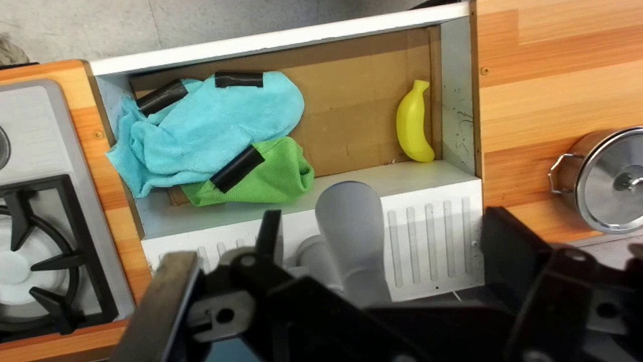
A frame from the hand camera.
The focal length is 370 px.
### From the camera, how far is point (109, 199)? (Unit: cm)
~32 centimetres

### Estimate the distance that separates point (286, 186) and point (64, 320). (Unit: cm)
~22 centimetres

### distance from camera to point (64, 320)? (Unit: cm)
~32 centimetres

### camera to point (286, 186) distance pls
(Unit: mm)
~337 millimetres

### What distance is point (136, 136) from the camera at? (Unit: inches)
~14 inches

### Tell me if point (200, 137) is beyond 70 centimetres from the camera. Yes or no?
no

